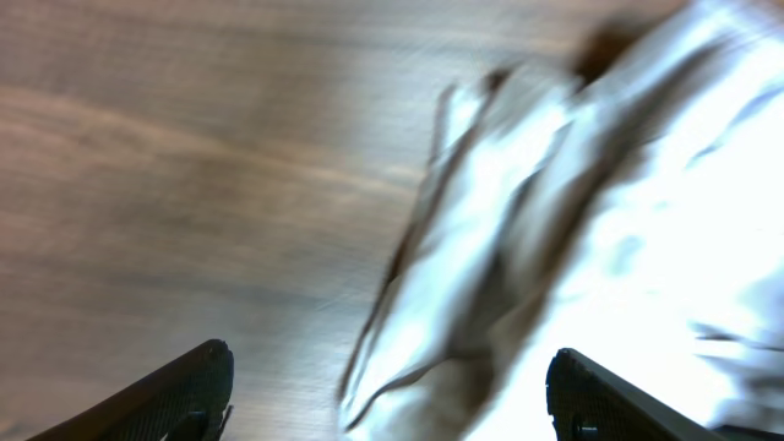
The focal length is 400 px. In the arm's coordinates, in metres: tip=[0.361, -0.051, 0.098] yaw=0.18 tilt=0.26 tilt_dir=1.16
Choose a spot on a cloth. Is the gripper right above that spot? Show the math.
Cloth: pixel (594, 243)
Spot straight below the gripper: (360, 237)
Offset right in the picture ≈ 0.106 m
Offset up in the picture ≈ 0.003 m
Picture right, in the arm's axes = (cos(yaw), sin(yaw)) = (cos(0.18), sin(0.18)) = (0.984, 0.179)
Picture up, in the arm's axes = (-sin(yaw), cos(yaw)) = (-0.179, 0.984)
Move = offset right * picture right + offset up * picture up = 0.106 * (0.984, 0.179) + 0.003 * (-0.179, 0.984) = (0.104, 0.022) m
Target = tip + move = (0.361, -0.051) + (0.104, 0.022) = (0.465, -0.029) m
Length of the move = sqrt(0.104^2 + 0.022^2) = 0.106 m
Lined up (within 0.02 m)? 0.106 >= 0.02, so no
